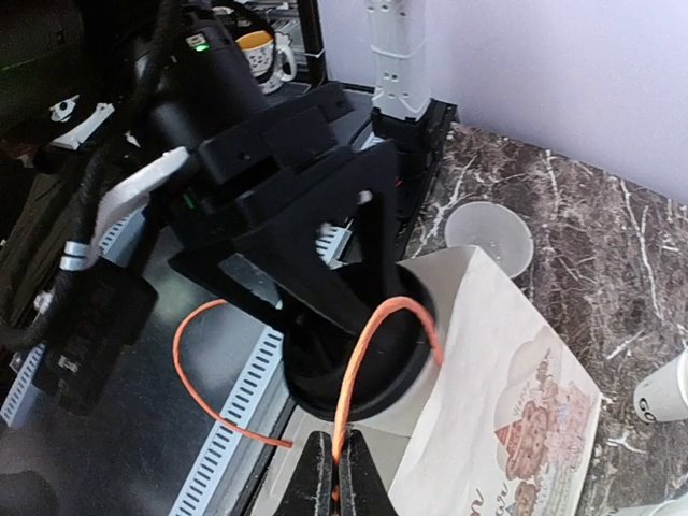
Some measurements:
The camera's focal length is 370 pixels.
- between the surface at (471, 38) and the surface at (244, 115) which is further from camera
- The surface at (471, 38)
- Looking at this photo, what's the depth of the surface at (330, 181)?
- Approximately 10.8 centimetres
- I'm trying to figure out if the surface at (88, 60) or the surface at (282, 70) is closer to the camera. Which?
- The surface at (88, 60)
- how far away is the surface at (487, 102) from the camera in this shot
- Approximately 62.1 centimetres
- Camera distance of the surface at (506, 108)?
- Approximately 61.2 centimetres
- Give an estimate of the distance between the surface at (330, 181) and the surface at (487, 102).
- Approximately 65.3 centimetres
